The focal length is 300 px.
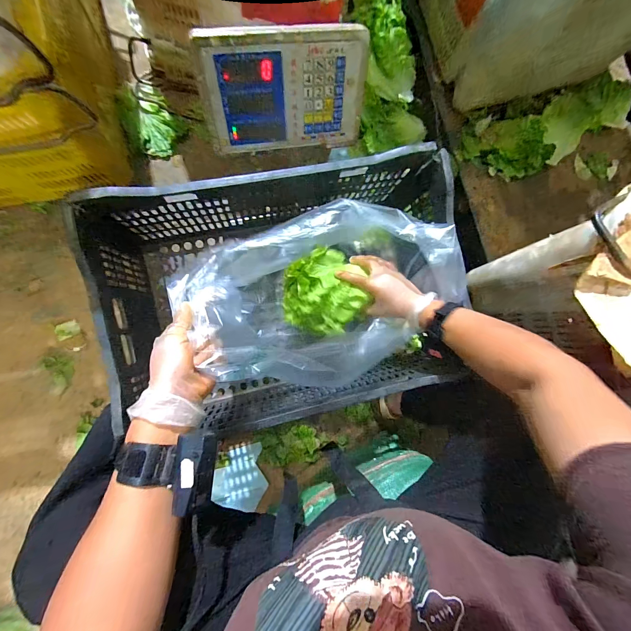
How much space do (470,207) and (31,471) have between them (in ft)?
3.982

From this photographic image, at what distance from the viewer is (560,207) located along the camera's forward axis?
0.746 metres

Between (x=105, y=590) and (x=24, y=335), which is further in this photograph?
(x=24, y=335)

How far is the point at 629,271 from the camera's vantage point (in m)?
0.327

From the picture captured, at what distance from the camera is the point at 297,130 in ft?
1.555

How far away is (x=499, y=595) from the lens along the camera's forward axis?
0.571 feet

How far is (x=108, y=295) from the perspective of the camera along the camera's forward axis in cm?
46.0

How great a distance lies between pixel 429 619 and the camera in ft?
0.546

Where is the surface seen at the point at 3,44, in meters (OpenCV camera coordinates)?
(-0.370, -0.321, 0.352)

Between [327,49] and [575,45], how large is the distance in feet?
1.687

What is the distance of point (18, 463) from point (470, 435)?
962 mm

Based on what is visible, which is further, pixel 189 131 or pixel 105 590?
pixel 189 131

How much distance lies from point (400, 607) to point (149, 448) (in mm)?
238

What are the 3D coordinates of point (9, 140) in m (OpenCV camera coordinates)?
(-0.501, -0.286, 0.486)

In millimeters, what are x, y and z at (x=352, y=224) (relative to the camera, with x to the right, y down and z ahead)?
(55, -137, 445)

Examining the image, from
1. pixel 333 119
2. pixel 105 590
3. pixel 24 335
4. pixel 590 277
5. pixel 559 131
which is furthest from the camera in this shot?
pixel 24 335

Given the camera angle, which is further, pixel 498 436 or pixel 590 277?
pixel 498 436

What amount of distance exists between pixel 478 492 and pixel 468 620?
308 mm

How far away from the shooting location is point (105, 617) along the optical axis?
0.765ft

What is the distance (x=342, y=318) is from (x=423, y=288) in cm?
16.2

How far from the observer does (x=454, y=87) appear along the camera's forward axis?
0.674 meters

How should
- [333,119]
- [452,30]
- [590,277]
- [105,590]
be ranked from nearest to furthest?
1. [105,590]
2. [590,277]
3. [333,119]
4. [452,30]

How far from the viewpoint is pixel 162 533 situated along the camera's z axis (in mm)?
278
